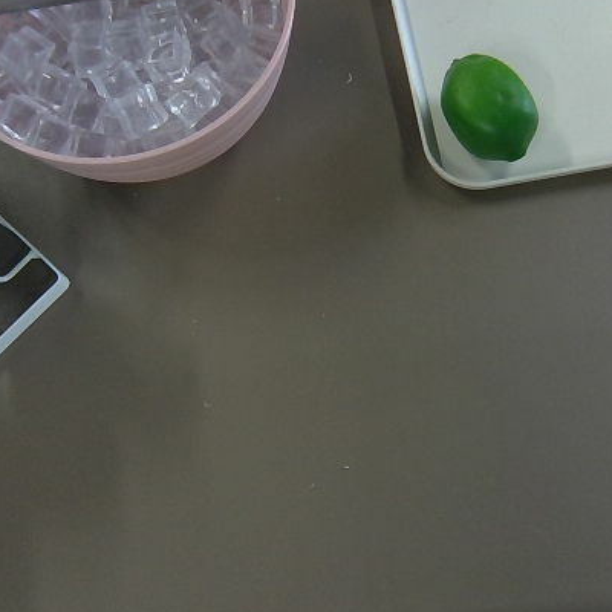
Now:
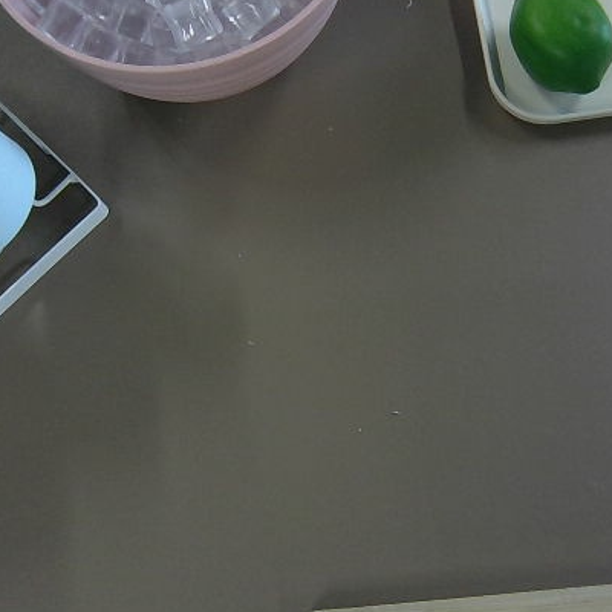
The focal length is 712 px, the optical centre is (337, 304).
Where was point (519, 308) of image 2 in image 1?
[459, 363]
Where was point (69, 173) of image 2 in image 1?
[31, 250]
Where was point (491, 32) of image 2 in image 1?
[426, 104]
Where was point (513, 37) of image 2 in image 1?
[444, 110]
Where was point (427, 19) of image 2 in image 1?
[367, 92]
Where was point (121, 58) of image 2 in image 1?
[74, 147]
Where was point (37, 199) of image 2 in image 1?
[0, 276]
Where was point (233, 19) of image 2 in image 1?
[176, 109]
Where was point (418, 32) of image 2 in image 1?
[358, 106]
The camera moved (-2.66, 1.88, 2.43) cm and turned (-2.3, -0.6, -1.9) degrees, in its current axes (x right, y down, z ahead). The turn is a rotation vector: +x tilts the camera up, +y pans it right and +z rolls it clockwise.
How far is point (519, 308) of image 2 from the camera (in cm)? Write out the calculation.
Same point in image 1: (459, 363)
Lens distortion: small
Without the rotation = (459, 363) rotated by (2.3, 0.6, 1.9) degrees = (465, 339)
Disparity in x = 465 - 519 = -54 px
Pixels from centre = 465 - 337 = 128 px
Depth = (focal length × move right - pixels from centre × move ahead) / disparity = (712 × (-2.66) - 128 × 2.43) / (-54) = (-1893.92 - 311.04) / (-54) = -2204.96 / (-54) = 40.8 cm
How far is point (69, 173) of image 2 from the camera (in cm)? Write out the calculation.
Same point in image 1: (31, 250)
Lens distortion: small
Without the rotation = (31, 250) rotated by (2.3, 0.6, 1.9) degrees = (41, 211)
Disparity in y = 211 - 173 = 38 px
Pixels from centre = 211 - 304 = -93 px
Depth = (focal length × move down - pixels from centre × move ahead) / disparity = (712 × 1.88 - (-93) × 2.43) / 38 = (1338.56 - (-225.99)) / 38 = 1564.55 / 38 = 41.2 cm
